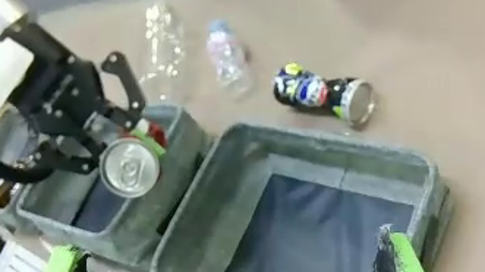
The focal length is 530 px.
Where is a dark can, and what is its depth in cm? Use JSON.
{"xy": [347, 97], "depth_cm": 61.3}
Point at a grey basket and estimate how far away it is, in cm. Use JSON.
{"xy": [204, 236], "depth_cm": 66.2}
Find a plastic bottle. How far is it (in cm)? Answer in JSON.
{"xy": [223, 46], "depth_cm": 82.1}
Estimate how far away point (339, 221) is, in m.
0.587
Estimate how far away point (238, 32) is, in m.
0.902
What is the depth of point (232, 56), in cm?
81.2
